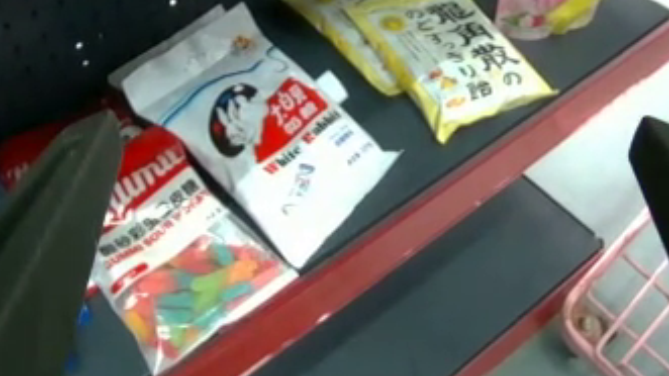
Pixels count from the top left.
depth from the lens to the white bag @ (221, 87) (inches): 21.9
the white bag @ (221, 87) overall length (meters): 0.208
